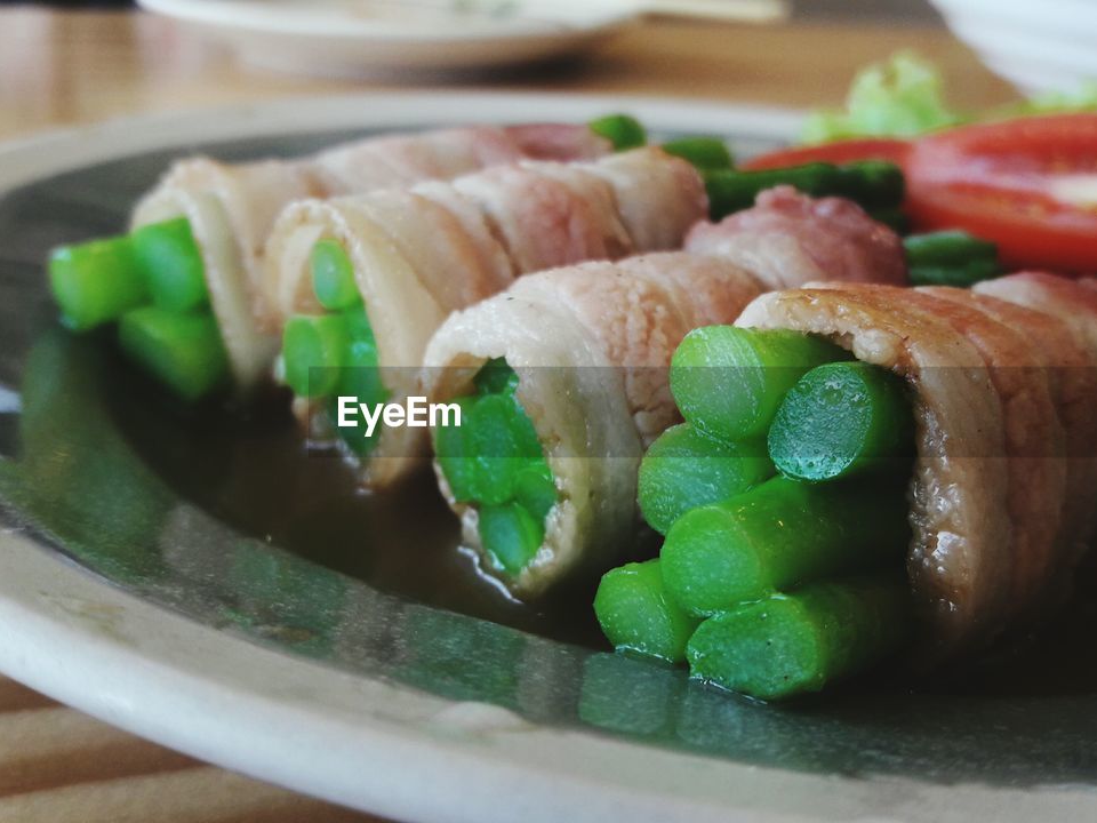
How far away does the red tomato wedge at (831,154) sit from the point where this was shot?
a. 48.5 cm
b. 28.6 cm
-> b
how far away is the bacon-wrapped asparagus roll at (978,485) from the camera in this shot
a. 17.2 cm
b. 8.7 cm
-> a
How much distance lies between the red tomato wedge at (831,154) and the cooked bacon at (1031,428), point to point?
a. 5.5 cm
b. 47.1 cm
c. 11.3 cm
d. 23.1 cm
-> c
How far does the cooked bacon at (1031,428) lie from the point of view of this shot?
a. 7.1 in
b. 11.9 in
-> a
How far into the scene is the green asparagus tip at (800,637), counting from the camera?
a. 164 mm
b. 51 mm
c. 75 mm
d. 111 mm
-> a
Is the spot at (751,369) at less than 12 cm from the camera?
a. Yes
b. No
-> b
